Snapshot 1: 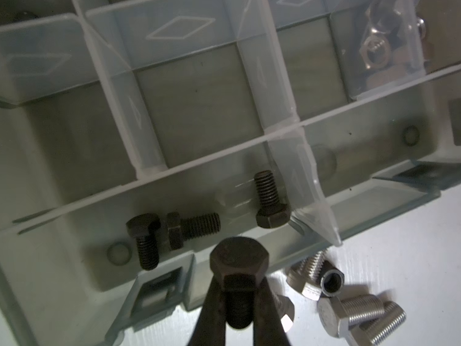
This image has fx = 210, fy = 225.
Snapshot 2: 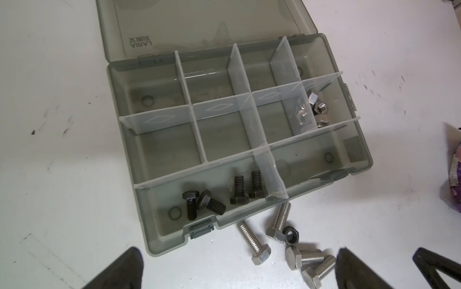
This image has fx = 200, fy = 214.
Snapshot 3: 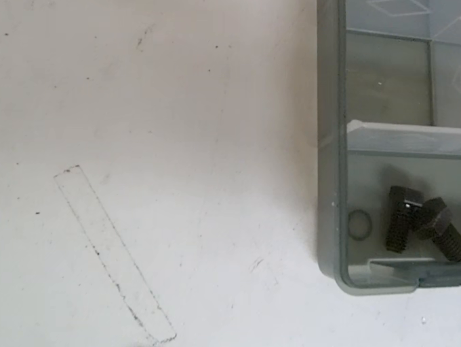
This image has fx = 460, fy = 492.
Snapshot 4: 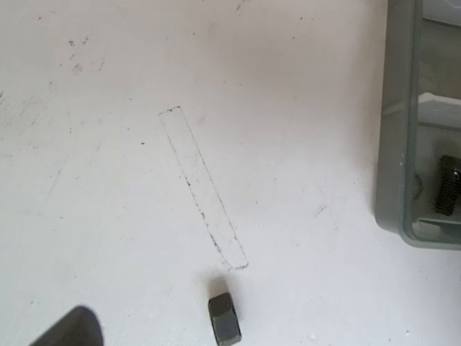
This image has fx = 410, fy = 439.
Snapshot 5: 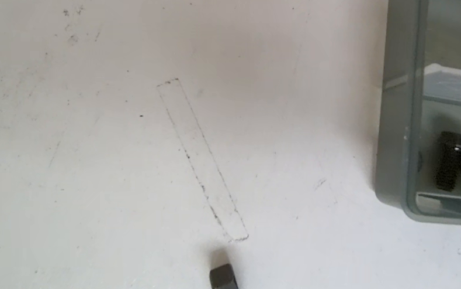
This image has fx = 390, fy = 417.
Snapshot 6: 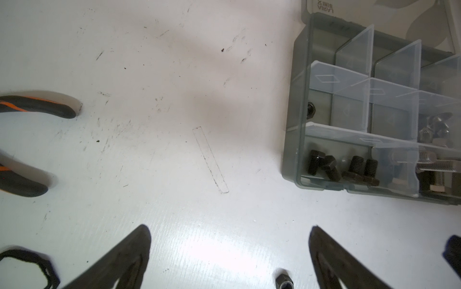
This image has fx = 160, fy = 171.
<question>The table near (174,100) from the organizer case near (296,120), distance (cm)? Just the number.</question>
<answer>15.7</answer>
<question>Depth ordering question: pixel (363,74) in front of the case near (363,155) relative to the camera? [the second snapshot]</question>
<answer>No.</answer>
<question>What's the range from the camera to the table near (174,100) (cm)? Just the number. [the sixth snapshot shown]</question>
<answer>20.9</answer>
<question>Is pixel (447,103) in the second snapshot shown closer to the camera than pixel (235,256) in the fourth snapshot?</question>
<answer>No.</answer>
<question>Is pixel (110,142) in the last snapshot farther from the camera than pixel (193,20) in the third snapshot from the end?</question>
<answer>No.</answer>
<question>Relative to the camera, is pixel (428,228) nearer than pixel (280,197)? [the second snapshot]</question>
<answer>No.</answer>
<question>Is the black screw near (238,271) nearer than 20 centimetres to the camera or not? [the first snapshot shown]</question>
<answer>Yes.</answer>
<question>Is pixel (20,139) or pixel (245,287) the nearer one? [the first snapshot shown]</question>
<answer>pixel (245,287)</answer>
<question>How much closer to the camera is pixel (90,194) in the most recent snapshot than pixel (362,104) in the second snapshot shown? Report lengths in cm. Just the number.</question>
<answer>15.0</answer>
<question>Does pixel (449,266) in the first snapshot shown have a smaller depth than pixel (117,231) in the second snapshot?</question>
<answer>Yes.</answer>
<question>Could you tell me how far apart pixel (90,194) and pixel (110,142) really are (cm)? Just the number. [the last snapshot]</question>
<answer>5.9</answer>
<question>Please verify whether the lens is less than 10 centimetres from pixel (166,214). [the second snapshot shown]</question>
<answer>No.</answer>
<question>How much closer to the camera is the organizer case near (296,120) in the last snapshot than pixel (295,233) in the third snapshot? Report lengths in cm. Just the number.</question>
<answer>3.9</answer>
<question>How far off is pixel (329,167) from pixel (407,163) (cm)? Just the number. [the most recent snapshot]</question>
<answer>9.3</answer>
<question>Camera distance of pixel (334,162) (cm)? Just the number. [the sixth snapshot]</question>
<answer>21.5</answer>
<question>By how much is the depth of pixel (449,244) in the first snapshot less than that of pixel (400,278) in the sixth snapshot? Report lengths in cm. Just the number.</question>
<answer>7.1</answer>
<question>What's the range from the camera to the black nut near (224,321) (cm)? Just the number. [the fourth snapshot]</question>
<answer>21.7</answer>
